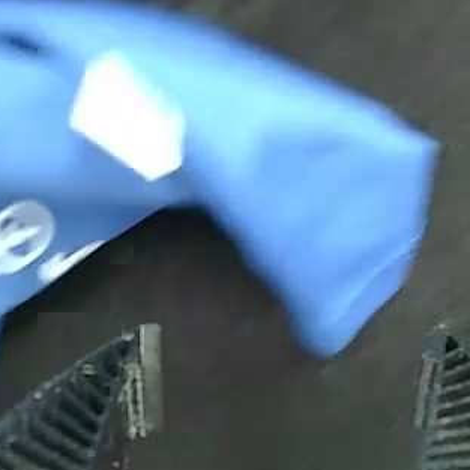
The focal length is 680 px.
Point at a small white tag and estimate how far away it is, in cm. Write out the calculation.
Pixel: (117, 110)
Edges: (81, 81), (182, 151)
Span in pixels = sqrt((182 - 81)**2 + (151 - 81)**2) = 123 px
Physical span ~ 2.6 cm
Distance = focal length * physical span / span in pixels = 680 * 2.6 / 123 = 14.4 cm
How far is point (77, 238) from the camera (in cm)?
15.5
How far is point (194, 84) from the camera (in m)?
0.148
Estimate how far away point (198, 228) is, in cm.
15.7
